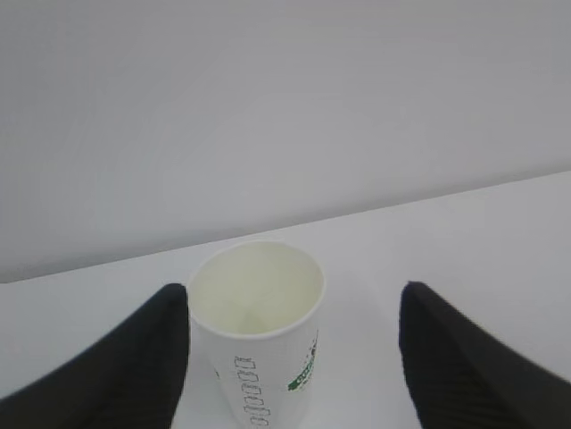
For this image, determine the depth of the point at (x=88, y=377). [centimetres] 7.4 centimetres
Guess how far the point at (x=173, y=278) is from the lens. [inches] 19.5 inches
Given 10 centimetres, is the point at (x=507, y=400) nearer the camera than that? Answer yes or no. yes
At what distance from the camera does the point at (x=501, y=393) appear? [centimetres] 7.0 centimetres
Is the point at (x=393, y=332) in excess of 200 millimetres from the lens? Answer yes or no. yes
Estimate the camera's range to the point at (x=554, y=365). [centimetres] 35.9 centimetres
